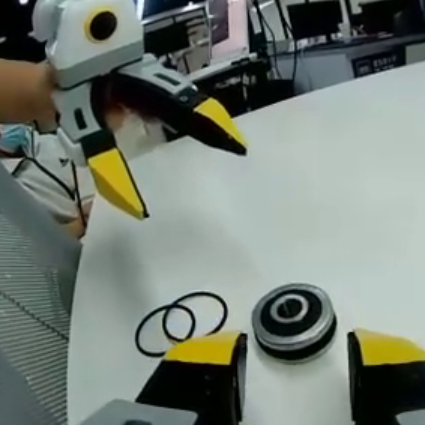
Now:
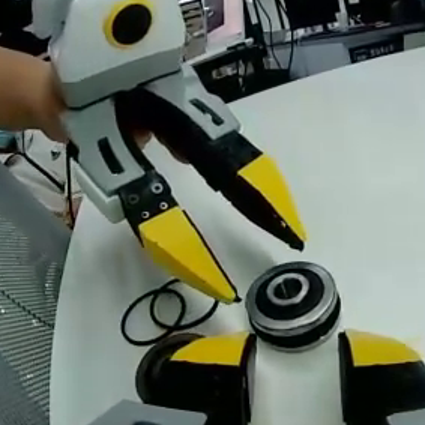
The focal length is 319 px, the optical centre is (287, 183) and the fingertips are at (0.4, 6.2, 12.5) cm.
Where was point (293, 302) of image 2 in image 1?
[294, 320]
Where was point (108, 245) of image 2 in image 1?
[120, 258]
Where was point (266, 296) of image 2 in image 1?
[270, 314]
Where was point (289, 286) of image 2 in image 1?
[290, 305]
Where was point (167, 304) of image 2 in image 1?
[178, 318]
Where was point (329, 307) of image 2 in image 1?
[326, 324]
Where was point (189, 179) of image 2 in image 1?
[194, 189]
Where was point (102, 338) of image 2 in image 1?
[116, 350]
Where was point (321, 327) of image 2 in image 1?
[319, 343]
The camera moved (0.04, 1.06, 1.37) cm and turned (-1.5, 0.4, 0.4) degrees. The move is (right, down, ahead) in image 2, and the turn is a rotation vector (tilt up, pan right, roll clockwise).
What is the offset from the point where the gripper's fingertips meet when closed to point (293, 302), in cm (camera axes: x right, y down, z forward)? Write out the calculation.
In image 1: (294, 320)
Lens distortion: too large to triangulate
Depth ≈ 13.2 cm
Right of the camera ≈ 0.3 cm
Down from the camera ≈ 5.2 cm
From the fingertips = (right, down, depth) − fingertips = (0.3, 5.2, 13.2) − (0.4, 6.2, 12.5) = (-0.1, -1.0, 0.7) cm
Between the fingers? maybe
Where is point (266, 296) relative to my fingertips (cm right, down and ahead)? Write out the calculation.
In image 1: (270, 314)
Lens distortion: small
Corrected for the turn = (270, 314) rotated by (1.5, -0.4, -0.4) degrees = (269, 305)
Shift in y = 305 − 296 = 9 px, too small to triangulate
Depth ≈ 14.1 cm
Right of the camera ≈ -1.0 cm
Down from the camera ≈ 5.2 cm
From the fingertips = (right, down, depth) − fingertips = (-1.0, 5.2, 14.1) − (0.4, 6.2, 12.5) = (-1.4, -1.0, 1.6) cm
Between the fingers? no
